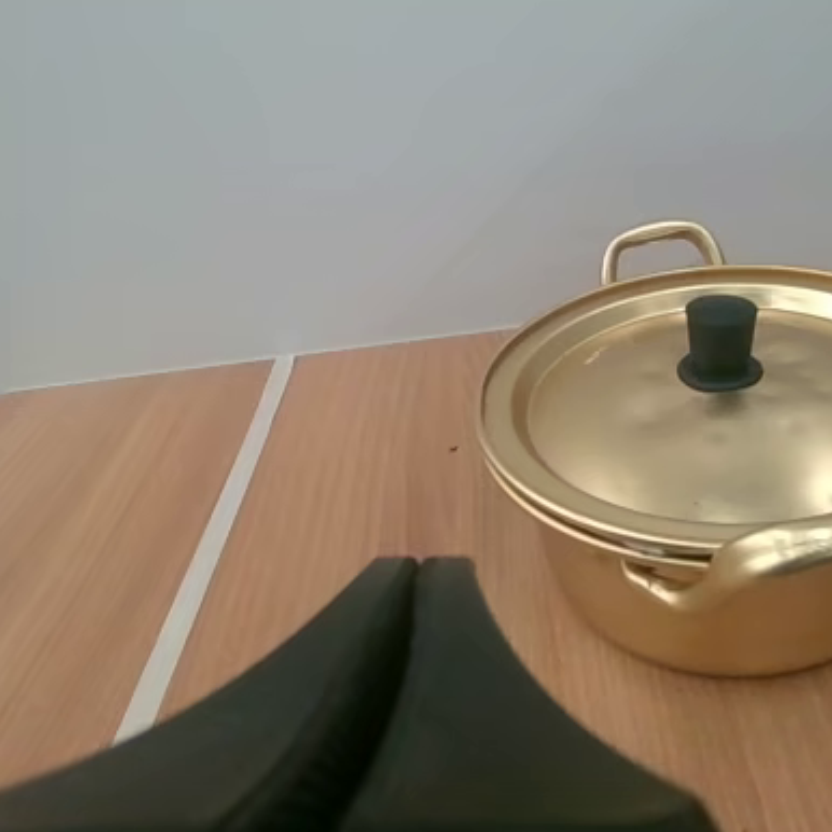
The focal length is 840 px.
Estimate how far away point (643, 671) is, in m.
0.274
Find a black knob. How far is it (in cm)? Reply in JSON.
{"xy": [718, 365], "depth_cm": 26.9}
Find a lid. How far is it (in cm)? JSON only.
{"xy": [690, 408], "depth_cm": 26.6}
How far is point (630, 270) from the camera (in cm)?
48.0
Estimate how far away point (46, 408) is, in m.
0.490
